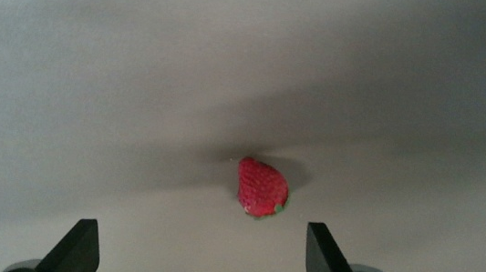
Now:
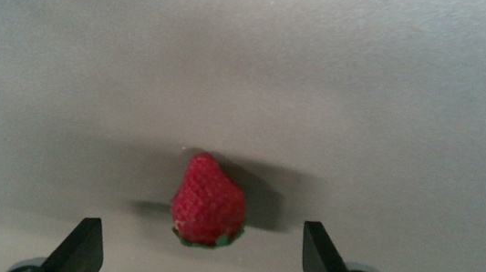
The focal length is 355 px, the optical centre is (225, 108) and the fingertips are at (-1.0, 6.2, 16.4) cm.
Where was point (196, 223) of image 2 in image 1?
[257, 204]
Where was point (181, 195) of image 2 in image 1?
[242, 190]
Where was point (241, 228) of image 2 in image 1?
[288, 196]
